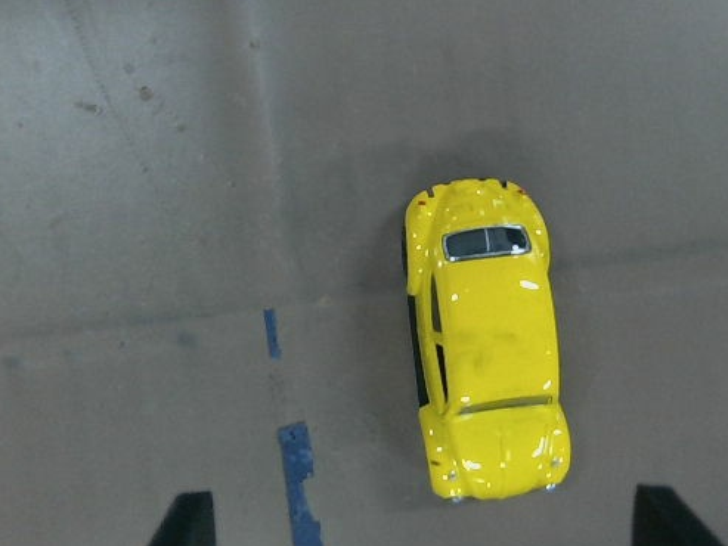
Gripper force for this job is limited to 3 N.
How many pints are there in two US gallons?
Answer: There are 16 US pints in two US gallons.
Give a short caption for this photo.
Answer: Yellow toy car on a grey surface
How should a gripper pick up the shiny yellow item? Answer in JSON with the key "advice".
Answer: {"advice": "Grip it gently across its two long sides near the middle, then lift it straight up so it does not roll or get scratched."}
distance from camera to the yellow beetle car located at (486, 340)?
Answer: 20.3 cm
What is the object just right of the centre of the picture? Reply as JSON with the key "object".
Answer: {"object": "toy car"}
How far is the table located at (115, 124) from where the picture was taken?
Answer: 23.5 cm
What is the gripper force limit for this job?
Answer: 3 N
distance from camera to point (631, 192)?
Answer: 24.1 cm
